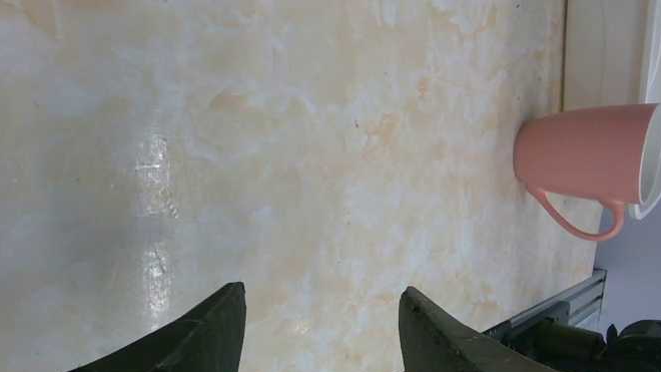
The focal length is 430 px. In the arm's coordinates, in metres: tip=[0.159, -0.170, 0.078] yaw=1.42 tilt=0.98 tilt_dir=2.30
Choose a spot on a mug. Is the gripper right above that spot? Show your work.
Mug: pixel (587, 155)
Where the gripper would land: (212, 263)
Offset right in the picture: about 0.310 m
Offset up in the picture: about 0.055 m
Picture right, in the arm's axes = (cos(yaw), sin(yaw)) = (cos(1.42), sin(1.42)) = (0.150, 0.989)
Picture up, in the arm's axes = (-sin(yaw), cos(yaw)) = (-0.989, 0.150)
Move = offset right * picture right + offset up * picture up = 0.310 * (0.150, 0.989) + 0.055 * (-0.989, 0.150) = (-0.008, 0.315) m
Target = tip + move = (0.159, -0.170) + (-0.008, 0.315) = (0.151, 0.145) m
Length of the move = sqrt((-0.008)^2 + 0.315^2) = 0.315 m
Lined up (within 0.02 m)? 0.315 >= 0.02, so no
